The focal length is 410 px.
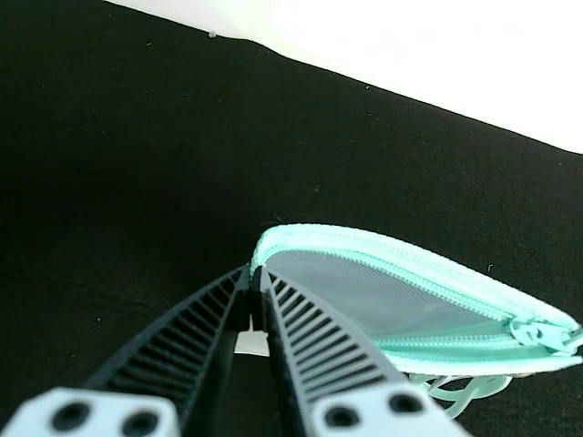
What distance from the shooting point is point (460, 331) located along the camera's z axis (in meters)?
0.164

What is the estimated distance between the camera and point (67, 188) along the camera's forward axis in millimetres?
289

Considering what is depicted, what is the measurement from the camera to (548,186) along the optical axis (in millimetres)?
361

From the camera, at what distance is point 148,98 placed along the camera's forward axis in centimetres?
31.9

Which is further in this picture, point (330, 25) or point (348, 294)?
point (330, 25)

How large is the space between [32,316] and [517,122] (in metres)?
0.412

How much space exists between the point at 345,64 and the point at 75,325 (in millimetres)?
289

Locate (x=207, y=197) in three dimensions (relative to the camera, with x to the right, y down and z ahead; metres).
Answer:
(-0.056, -0.012, 0.307)

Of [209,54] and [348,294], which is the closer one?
[348,294]

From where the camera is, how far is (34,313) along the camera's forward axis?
266 mm

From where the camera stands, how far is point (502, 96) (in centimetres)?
37.4

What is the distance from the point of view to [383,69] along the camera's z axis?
36.1 cm

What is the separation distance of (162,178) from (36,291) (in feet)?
0.360

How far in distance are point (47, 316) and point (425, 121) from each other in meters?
0.324

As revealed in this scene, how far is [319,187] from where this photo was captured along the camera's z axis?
32.3 cm

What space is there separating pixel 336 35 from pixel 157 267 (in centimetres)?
24.4

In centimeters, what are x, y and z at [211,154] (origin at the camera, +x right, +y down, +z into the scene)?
(-5.4, -4.5, 31.6)

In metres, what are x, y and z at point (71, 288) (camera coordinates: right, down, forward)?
(-0.139, 0.050, 0.274)

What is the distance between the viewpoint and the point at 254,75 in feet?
1.116

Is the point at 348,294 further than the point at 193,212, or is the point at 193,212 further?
the point at 193,212

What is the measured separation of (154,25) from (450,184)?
0.901 feet
